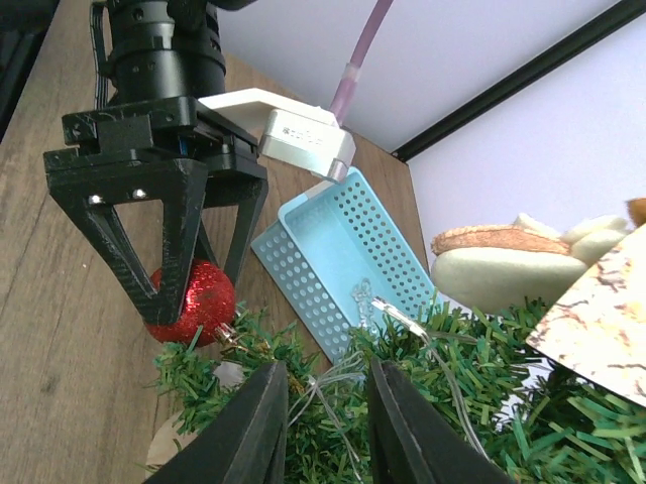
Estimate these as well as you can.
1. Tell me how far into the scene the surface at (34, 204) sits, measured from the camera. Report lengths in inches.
14.4 in
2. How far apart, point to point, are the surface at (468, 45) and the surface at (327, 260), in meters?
0.493 m
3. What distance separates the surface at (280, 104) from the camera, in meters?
0.190 m
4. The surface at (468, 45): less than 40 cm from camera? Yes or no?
no
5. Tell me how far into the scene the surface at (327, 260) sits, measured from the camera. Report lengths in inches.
23.9 in
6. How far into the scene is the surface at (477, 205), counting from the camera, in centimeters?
79.5 cm
